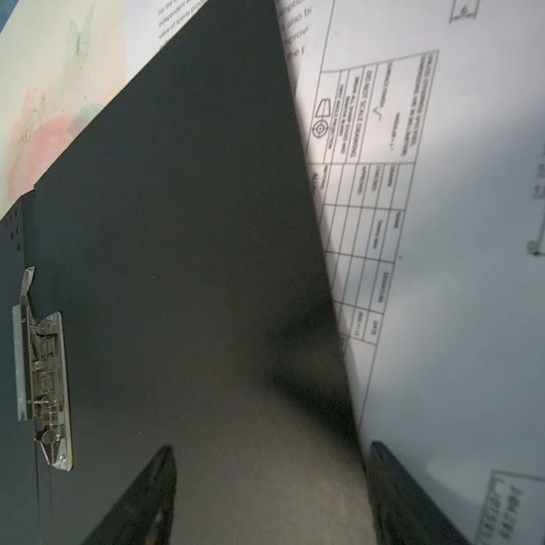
In the camera view, is neither 'the gripper is left of the metal clip at x=39, y=341' nor 'the metal clip at x=39, y=341 is right of the gripper' false? -> No
With the gripper at the image centre, which of its sides is less likely to bump the metal clip at x=39, y=341, left or right? -> Right
